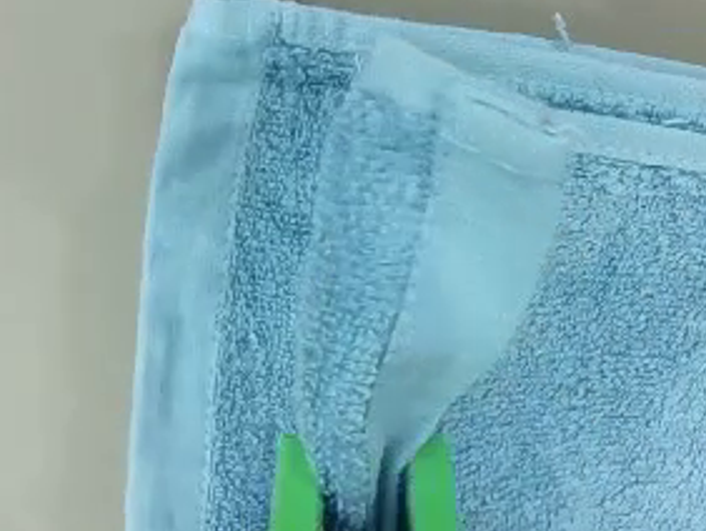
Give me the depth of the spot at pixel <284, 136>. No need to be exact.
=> approximately 17 cm
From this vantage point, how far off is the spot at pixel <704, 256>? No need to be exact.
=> approximately 17 cm
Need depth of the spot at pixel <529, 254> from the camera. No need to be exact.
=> approximately 17 cm
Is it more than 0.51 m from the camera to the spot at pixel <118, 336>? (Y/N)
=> N
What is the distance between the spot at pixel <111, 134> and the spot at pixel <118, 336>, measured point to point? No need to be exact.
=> approximately 5 cm
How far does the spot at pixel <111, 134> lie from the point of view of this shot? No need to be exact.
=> approximately 19 cm
